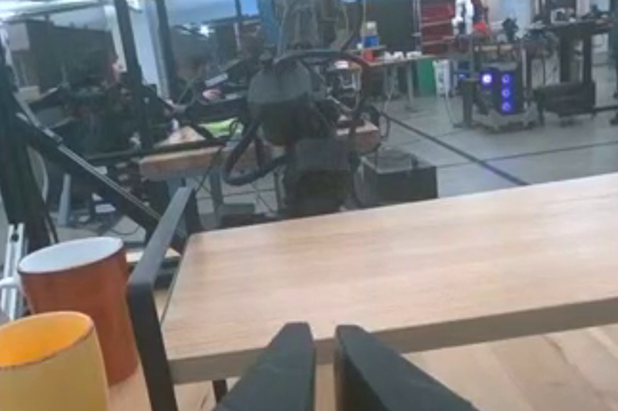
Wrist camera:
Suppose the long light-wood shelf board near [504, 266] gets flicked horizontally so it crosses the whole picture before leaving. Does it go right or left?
Left.
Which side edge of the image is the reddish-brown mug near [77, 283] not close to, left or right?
Right.
